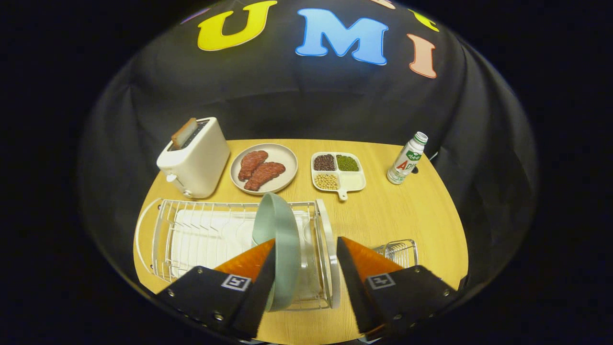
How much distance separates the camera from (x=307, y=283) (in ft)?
0.798

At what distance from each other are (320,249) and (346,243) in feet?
0.664

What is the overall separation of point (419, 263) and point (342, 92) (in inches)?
26.34

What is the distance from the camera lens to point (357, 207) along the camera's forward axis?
0.381 m

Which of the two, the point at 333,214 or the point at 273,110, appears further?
the point at 273,110

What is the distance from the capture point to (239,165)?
0.443 metres

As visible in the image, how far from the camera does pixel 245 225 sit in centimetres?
31.3

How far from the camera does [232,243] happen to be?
0.925 feet

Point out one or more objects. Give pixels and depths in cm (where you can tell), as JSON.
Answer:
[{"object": "pale green plate", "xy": [277, 230]}, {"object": "small wire basket", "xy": [400, 251]}, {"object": "small bottle", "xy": [407, 158], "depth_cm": 36.2}, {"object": "wooden table", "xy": [402, 211], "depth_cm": 37.8}, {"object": "white wire dish rack", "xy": [210, 235]}, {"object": "white toaster", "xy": [194, 158], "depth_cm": 28.5}]

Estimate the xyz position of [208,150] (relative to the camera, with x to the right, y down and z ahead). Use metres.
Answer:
(-0.268, -0.086, 0.342)

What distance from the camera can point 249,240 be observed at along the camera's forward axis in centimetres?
29.2

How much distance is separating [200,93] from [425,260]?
943 mm

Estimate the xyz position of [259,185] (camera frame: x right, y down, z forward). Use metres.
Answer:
(-0.133, 0.021, 0.397)

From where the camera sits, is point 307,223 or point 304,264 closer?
point 304,264

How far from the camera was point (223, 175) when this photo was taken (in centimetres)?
42.5

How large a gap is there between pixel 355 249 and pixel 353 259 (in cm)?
1.5

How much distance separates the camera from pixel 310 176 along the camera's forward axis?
440 mm
